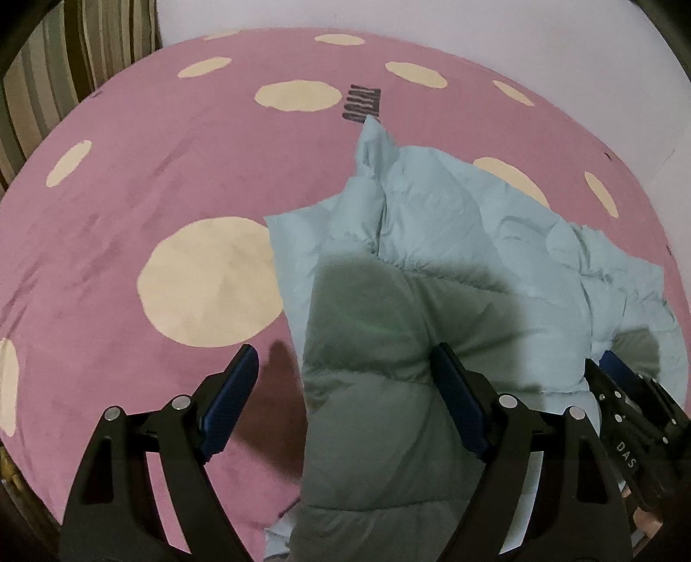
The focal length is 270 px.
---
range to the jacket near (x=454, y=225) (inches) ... 5
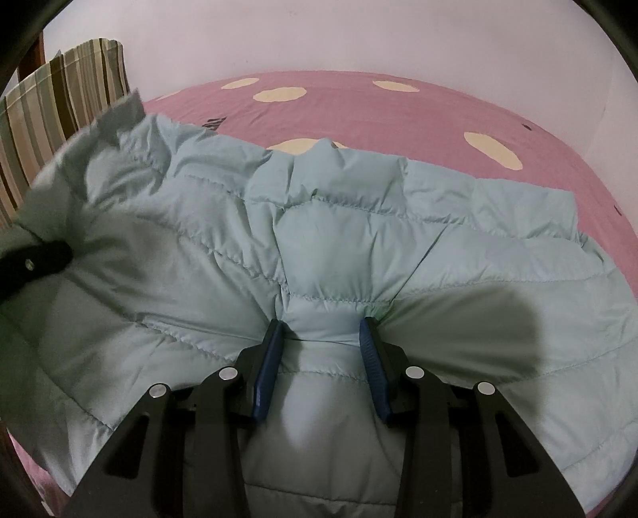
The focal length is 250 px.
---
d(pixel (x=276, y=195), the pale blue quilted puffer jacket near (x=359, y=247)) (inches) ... 2
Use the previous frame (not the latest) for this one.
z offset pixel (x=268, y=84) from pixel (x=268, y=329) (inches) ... 5
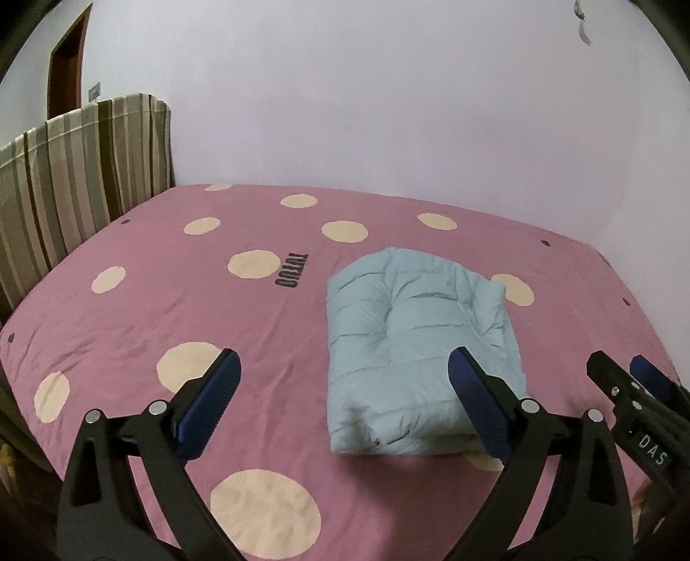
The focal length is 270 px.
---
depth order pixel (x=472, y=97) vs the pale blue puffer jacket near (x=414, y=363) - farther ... pixel (x=472, y=97)
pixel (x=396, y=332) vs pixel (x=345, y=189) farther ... pixel (x=345, y=189)
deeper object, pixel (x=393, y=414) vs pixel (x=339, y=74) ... pixel (x=339, y=74)
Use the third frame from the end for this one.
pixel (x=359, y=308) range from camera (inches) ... 4
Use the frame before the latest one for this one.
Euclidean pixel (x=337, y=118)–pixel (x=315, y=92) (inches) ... 6
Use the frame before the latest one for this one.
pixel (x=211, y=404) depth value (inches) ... 2
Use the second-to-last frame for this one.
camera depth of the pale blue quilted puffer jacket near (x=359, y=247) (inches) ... 5
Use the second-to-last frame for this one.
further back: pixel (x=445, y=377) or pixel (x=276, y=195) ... pixel (x=276, y=195)
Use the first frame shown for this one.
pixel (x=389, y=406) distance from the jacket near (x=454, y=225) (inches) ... 4
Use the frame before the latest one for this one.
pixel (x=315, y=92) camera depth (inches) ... 15
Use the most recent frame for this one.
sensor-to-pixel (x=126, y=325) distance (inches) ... 13
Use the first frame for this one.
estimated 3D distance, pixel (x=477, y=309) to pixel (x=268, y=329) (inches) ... 4
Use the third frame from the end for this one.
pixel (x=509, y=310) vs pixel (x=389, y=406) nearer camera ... pixel (x=389, y=406)
